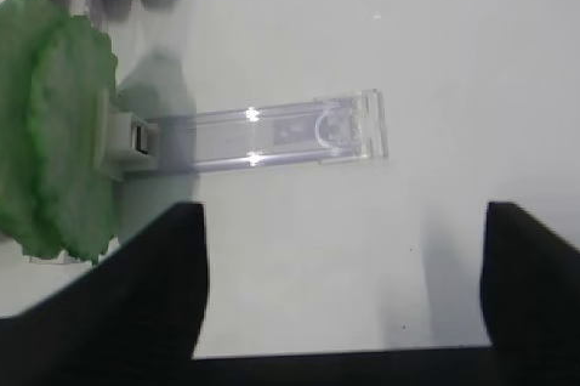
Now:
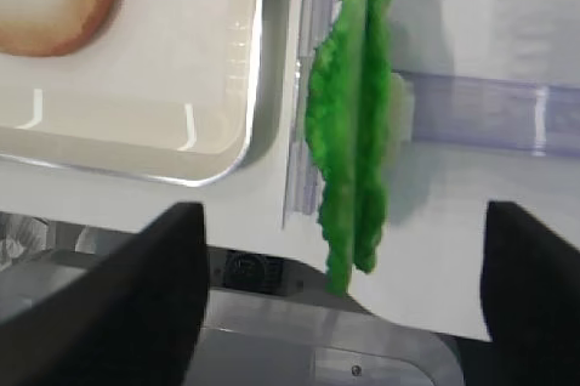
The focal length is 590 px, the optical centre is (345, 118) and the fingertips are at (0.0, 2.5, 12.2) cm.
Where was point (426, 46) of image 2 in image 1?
[171, 98]
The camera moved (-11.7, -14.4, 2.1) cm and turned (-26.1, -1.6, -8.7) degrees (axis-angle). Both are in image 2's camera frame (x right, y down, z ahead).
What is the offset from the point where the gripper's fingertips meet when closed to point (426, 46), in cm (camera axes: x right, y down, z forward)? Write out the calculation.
In image 1: (171, 98)
Lens distortion: small
With the camera's turn undone = (171, 98) rotated by (26.1, 1.6, 8.7) degrees = (194, -224)
Disparity in y = -224 − 46 = -270 px
Pixels from centre = -224 − 118 = -342 px
Depth = (focal length × move down − pixels from centre × move ahead) ÷ disparity = (590 × (-14.4) − (-342) × 2.1) ÷ (-270) = (-8496 − (-718.2)) ÷ (-270) = -7777.8 ÷ (-270) = 28.8 cm
Right of the camera = (x − centre x) × depth ÷ focal length = (426 − 345) × 28.8 ÷ 590 = 4.0 cm
Down from the camera = (y − centre y) × depth ÷ focal length = (46 − 118) × 28.8 ÷ 590 = -3.5 cm
From the fingertips = (right, down, depth) − fingertips = (4.0, -3.5, 28.8) − (0.0, 2.5, 12.2) = (4.0, -6.0, 16.6) cm
Between the fingers? no
